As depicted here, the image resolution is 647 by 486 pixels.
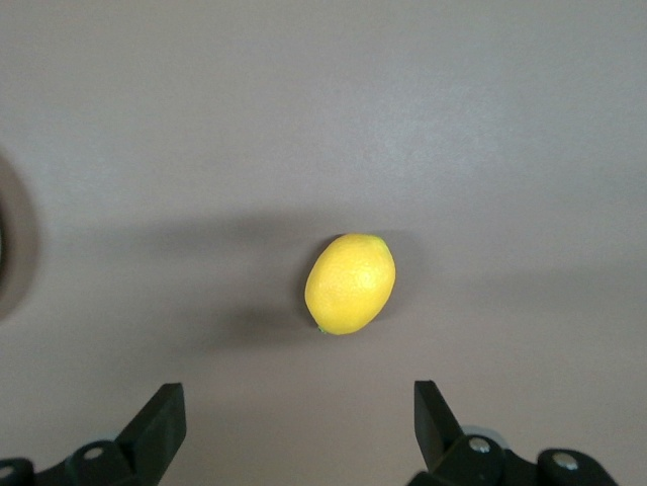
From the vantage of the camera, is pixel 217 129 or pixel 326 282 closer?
pixel 326 282

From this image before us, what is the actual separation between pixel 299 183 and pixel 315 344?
0.145 meters

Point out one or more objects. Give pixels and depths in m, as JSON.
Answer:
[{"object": "lemon", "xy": [349, 282], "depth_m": 0.288}]

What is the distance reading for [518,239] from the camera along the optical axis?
0.334 meters

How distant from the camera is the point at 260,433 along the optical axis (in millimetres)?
372

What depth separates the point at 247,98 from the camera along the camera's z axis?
32.4 centimetres

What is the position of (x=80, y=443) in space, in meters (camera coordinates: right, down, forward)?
(-0.241, 0.196, 0.381)

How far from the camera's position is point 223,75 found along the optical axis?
322 millimetres

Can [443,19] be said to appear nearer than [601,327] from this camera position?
Yes

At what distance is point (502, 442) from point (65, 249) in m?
0.441

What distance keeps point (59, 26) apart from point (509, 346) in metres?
0.472

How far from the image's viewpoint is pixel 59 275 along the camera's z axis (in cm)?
35.4

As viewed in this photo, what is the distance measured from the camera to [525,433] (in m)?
0.362

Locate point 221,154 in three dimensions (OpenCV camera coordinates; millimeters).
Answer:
(-88, -77, 332)

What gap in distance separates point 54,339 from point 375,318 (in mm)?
301

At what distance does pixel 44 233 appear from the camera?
0.348m

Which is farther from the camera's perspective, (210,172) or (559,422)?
(559,422)

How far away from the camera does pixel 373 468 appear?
1.225 feet
